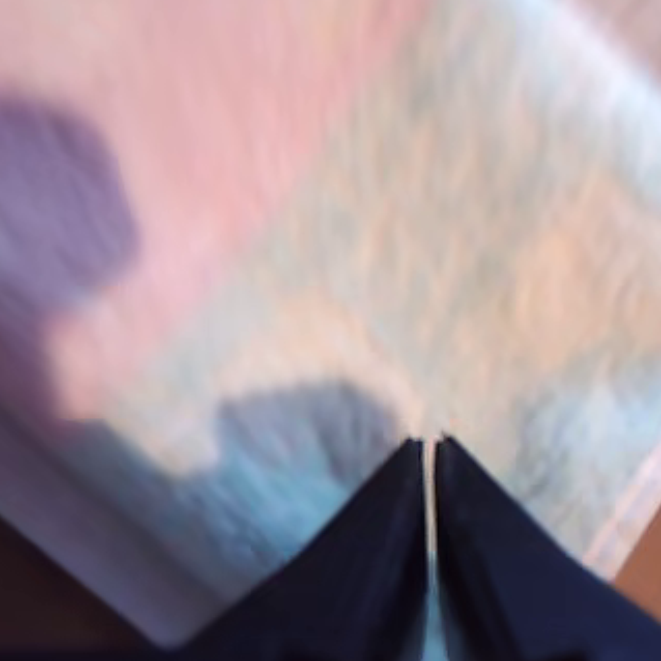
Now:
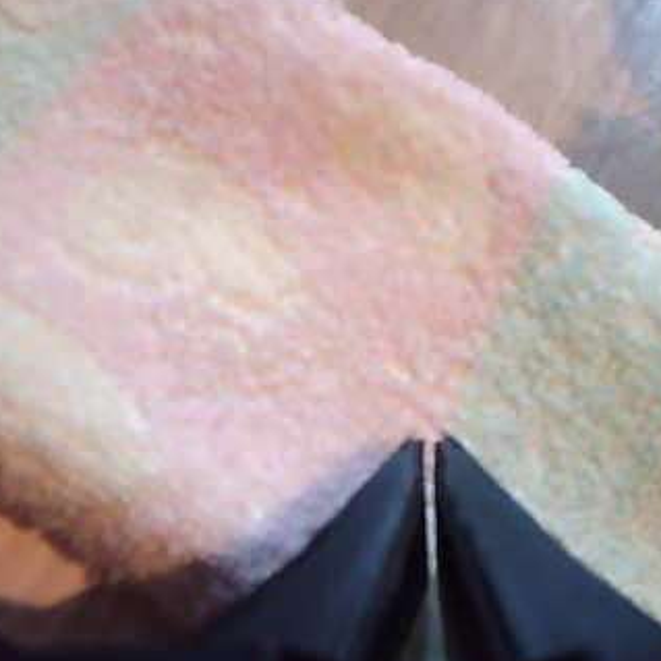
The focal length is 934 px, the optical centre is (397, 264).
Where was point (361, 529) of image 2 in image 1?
on the gripper
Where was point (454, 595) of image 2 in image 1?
on the gripper
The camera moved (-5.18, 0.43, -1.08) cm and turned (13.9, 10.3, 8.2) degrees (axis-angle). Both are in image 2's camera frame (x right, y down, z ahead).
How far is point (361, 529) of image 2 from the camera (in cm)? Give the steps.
Match in image 1: it moves with the camera, so can't triangulate
Depth ~ 10.2 cm
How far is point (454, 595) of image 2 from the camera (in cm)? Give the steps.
Match in image 1: it moves with the camera, so can't triangulate
Depth ~ 10.8 cm
